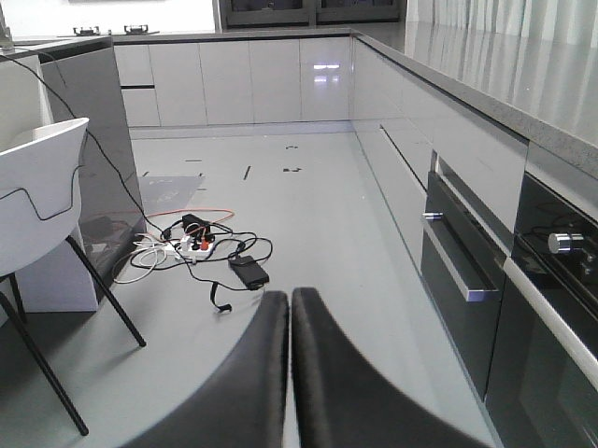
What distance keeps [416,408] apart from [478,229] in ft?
3.550

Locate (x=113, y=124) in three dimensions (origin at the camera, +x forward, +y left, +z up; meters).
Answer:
(1.910, 0.721, 0.330)

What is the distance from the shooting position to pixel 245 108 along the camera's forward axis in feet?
12.508

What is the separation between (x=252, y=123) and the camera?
3870mm

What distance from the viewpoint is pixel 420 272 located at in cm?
170.1

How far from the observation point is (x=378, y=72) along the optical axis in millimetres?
2277

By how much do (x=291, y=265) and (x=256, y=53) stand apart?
7.230ft

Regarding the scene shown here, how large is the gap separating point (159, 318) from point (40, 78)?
878 mm

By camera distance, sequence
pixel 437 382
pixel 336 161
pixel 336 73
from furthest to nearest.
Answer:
pixel 336 73
pixel 336 161
pixel 437 382

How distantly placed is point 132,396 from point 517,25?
6.821 ft

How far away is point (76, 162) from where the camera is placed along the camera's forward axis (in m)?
1.207

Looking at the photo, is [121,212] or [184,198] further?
[184,198]

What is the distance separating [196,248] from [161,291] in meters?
0.304

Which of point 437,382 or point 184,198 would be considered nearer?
point 437,382

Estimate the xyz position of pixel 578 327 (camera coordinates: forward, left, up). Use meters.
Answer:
(0.667, -0.417, -0.176)

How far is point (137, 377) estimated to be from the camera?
4.604 feet

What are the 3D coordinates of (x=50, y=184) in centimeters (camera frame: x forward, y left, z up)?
(111.8, 57.1, 4.9)

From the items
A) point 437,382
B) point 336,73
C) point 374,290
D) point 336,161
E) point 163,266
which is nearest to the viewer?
point 437,382

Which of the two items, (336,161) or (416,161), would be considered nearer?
(416,161)

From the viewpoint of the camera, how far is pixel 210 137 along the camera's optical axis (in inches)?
153.46

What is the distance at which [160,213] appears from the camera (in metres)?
2.512

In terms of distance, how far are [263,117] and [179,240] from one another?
6.345ft

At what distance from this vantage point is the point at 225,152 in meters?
3.488
